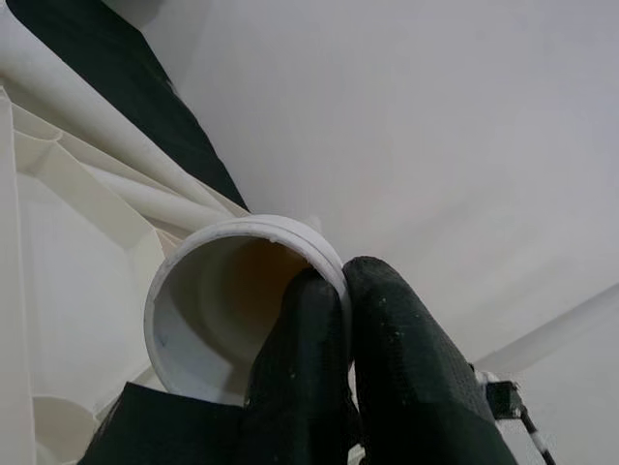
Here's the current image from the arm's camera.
Input: Find the distance between point (187, 250) and the camera.
(A) 84 mm
(B) 121 mm
Output: A
Input: Determine the distance from point (262, 173) to point (308, 101).
(A) 316 mm
(B) 178 mm
(C) 100 mm
(D) 56 mm
Output: B
Input: How much more remote from the camera is point (258, 44) than point (397, 329)?
(A) 1694 mm
(B) 773 mm
(C) 3712 mm
(D) 8135 mm
Output: B
Input: Is the separation between point (308, 101) and the camera under 400 mm?
(A) Yes
(B) No
Output: B
Input: the camera and point (310, 278) less than 100 mm apart?
(A) No
(B) Yes
Output: B
